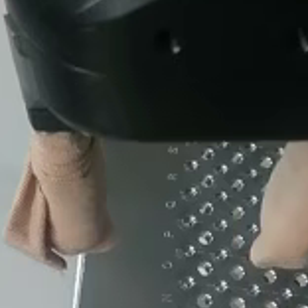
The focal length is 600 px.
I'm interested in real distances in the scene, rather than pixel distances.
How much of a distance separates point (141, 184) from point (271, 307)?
0.109 metres

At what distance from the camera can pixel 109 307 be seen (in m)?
0.333

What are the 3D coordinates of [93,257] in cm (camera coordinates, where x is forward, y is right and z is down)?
(34.6, -3.5, 6.0)

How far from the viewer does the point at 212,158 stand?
39.4 cm

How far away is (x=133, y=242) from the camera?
35.5 cm

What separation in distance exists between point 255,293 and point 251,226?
0.044m

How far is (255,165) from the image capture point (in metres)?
0.399

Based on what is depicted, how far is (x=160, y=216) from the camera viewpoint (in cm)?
36.7

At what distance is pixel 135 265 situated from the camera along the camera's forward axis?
0.348 meters

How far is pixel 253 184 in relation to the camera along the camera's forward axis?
391 mm

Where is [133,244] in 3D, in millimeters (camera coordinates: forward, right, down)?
(354, -12, 54)

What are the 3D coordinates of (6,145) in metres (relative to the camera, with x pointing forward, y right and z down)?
(0.374, -0.091, -0.005)

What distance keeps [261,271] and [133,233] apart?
81 mm

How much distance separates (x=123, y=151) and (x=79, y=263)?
0.081 metres

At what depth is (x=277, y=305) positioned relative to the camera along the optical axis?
1.154 feet

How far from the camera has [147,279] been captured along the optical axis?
345 millimetres
